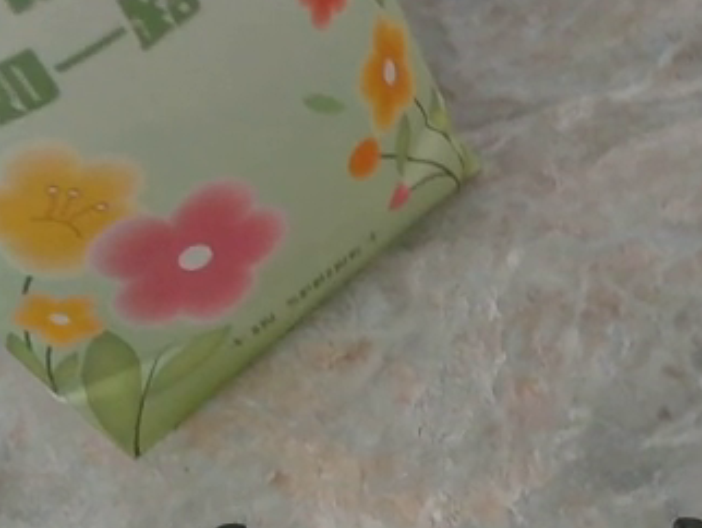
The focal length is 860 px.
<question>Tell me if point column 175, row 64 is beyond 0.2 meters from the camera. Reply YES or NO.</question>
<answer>YES</answer>
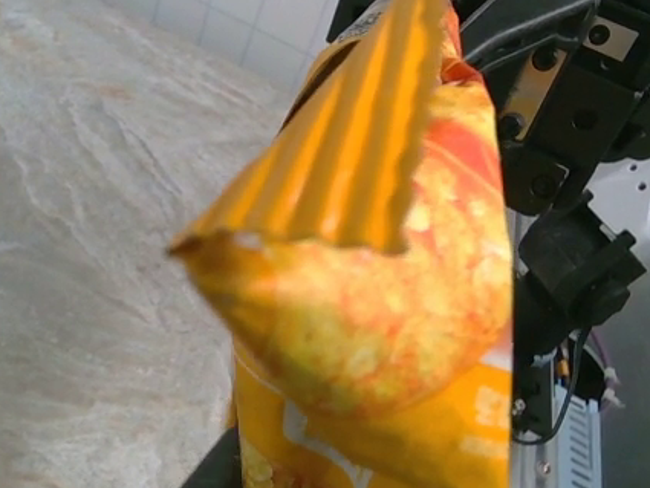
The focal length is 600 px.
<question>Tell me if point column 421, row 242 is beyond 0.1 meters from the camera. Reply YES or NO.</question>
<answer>NO</answer>
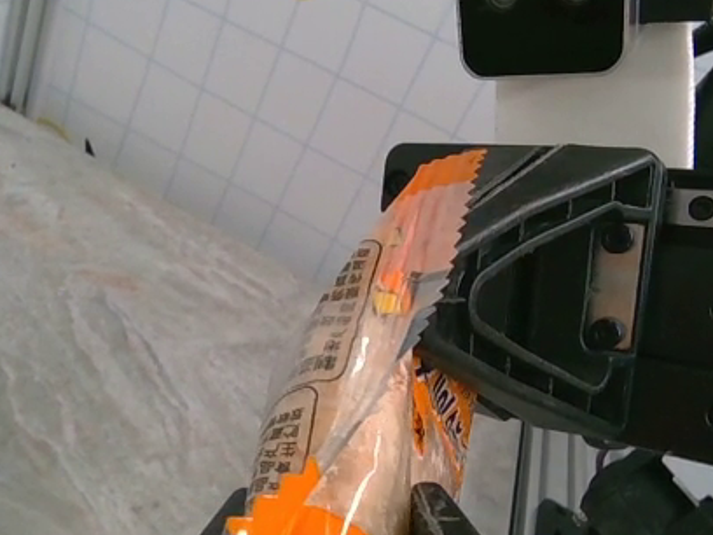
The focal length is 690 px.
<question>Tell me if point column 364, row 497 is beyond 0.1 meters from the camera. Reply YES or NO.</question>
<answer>NO</answer>
